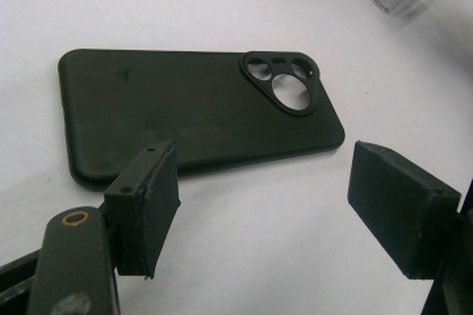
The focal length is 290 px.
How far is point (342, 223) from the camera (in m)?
0.175
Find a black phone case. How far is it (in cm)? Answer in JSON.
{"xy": [193, 109], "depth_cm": 15.7}
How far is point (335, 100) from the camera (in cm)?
22.0
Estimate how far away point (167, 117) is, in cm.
15.0
